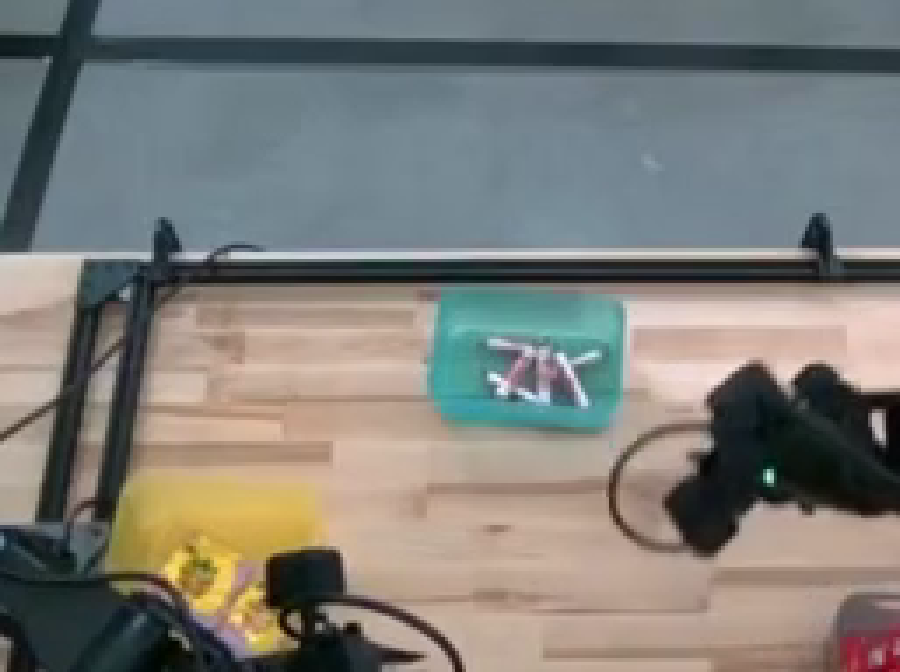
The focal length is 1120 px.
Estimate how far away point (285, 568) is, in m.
0.80
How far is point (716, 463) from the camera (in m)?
0.90
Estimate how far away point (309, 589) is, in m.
0.78
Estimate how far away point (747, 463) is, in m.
0.76
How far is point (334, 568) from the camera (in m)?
0.78
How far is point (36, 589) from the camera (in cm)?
66.4
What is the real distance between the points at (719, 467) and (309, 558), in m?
0.33
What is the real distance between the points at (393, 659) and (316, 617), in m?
0.07
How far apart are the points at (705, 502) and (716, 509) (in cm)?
1.2
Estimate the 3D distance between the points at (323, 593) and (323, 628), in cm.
5.7
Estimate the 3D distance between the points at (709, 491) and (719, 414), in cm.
6.3
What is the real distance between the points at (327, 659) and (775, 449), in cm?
32.6
